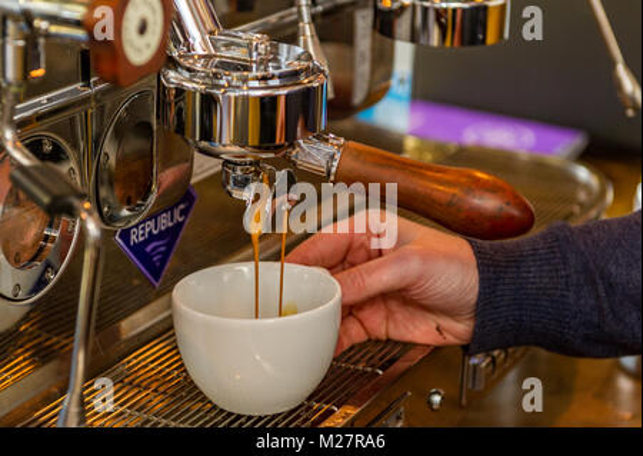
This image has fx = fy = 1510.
A string stretched from the white ceramic cup seen at (252, 342) to the wooden portafilter handle seen at (442, 192) would measure 0.131m.
In this photo, of point (237, 53) and point (153, 358), the more distant one is point (153, 358).
The camera sees the white ceramic cup at a depth of 0.796m.
Relative to the camera, the wooden portafilter handle seen at (442, 192) sits at a depth of 0.815m.
The range from the camera to point (210, 86) is 0.741m.
The distance from the camera to point (205, 47) is 0.762m.
